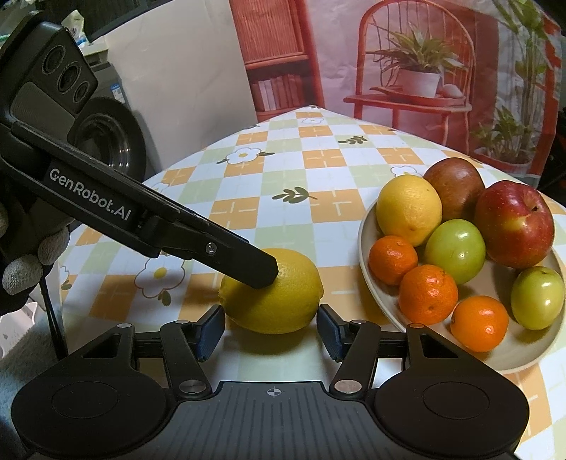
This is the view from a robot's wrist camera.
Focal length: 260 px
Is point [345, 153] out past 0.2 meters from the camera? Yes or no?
yes
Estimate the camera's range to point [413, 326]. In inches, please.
approx. 3.4 inches
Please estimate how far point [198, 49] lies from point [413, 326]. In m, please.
approx. 1.165 meters
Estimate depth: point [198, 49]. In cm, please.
approx. 82.1 centimeters
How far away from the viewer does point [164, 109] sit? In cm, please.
approx. 101.1 centimeters
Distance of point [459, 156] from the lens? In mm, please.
approx. 309 millimeters
